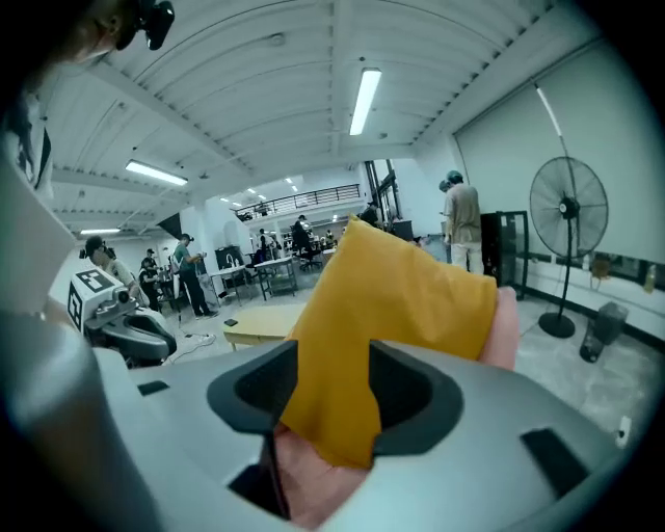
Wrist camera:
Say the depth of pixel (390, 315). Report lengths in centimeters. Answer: About 25.1 centimeters from the camera.
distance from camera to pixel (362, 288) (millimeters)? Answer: 282 millimeters, roughly.
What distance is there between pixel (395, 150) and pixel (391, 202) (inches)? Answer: About 98.2 inches apart.
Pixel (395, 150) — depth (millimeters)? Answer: About 2950 millimeters from the camera.
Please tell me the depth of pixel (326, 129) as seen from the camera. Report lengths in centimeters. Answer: Pixel (326, 129) sits about 216.1 centimeters away.
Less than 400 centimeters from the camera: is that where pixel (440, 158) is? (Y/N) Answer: Y
